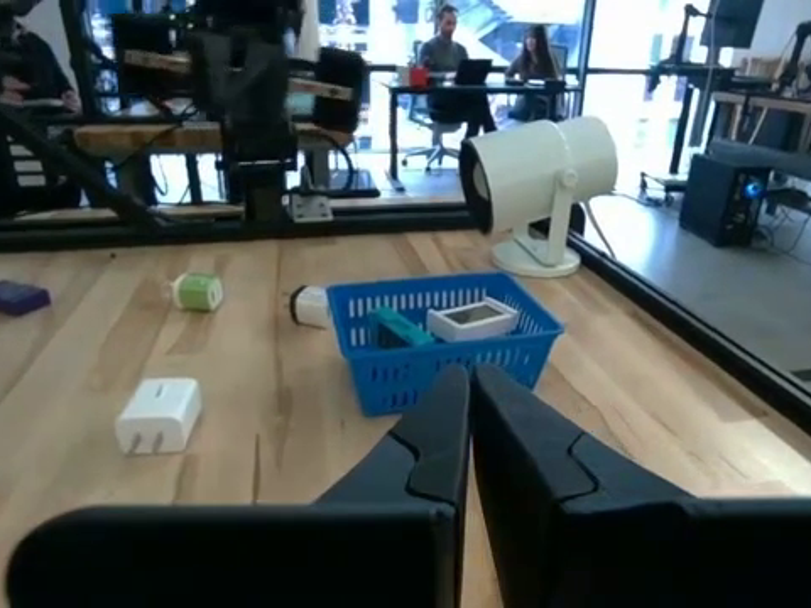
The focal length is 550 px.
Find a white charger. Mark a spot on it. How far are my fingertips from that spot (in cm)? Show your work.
Where the fingertips would meet: pixel (479, 392), depth ~ 10.9 cm
White charger: pixel (156, 421), depth ~ 33.4 cm
Ahead = object depth - fingertip depth = 33.4 - 10.9 = 22.5 cm
Right of the fingertips ~ -17.5 cm
Down from the fingertips ~ 5.6 cm
Straight-line distance = sqrt(ahead**2 + right**2 + down**2) = sqrt(22.5**2 + (-17.5)**2 + 5.6**2) = 29.0 cm
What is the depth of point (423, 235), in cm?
72.8
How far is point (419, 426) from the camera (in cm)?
7.7
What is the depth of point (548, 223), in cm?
63.7
